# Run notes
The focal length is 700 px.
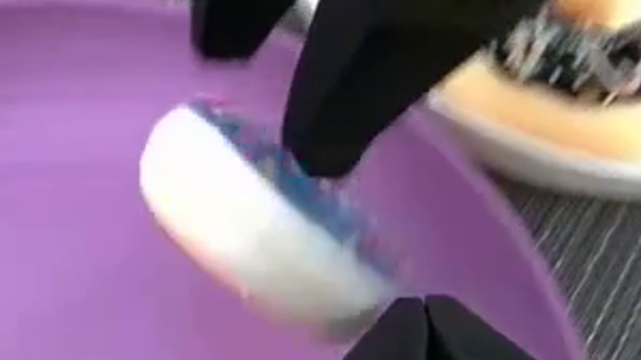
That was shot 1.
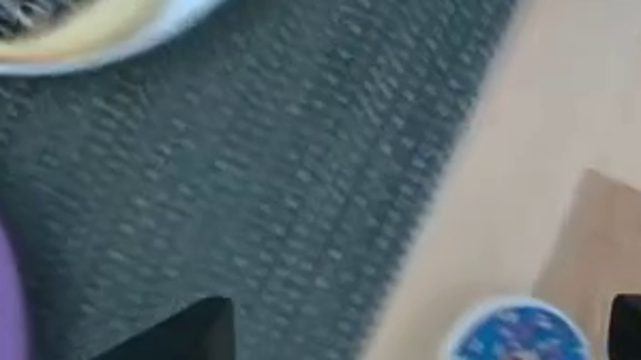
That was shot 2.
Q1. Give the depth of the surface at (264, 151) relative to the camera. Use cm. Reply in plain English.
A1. Along the camera's viewing axis, the surface at (264, 151) is 25.0cm out.

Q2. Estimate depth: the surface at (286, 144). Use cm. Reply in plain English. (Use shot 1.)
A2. The surface at (286, 144) sits 10.7cm from the camera.

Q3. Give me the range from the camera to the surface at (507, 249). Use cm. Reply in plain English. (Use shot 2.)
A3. In camera coordinates, the surface at (507, 249) has a depth of 23.9cm.

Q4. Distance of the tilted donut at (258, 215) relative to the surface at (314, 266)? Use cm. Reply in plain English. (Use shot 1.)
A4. A straight line from the surface at (314, 266) to the tilted donut at (258, 215) would be 1.0cm long.

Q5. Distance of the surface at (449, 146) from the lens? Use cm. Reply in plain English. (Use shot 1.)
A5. The surface at (449, 146) is at a depth of 15.0cm.

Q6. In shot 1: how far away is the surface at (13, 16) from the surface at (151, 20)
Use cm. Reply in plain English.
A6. In the real scene, the surface at (151, 20) and the surface at (13, 16) are separated by 2.9cm, point to point.

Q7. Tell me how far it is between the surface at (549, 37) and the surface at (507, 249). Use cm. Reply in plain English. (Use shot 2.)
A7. The distance separating the surface at (549, 37) and the surface at (507, 249) is roughly 7.9cm.

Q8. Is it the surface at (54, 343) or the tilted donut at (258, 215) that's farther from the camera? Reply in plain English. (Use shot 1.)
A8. Between the tilted donut at (258, 215) and the surface at (54, 343), the one that lies farther from the camera is the surface at (54, 343).

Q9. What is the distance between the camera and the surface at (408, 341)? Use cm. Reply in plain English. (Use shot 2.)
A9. The surface at (408, 341) appears at a camera distance of 23.6cm.

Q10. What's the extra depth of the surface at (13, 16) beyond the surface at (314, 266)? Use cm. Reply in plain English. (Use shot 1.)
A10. The distance from the camera to the surface at (13, 16) exceeds that to the surface at (314, 266) by 6.3cm.

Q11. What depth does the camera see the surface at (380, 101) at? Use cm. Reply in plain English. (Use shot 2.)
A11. In camera coordinates, the surface at (380, 101) has a depth of 25.0cm.

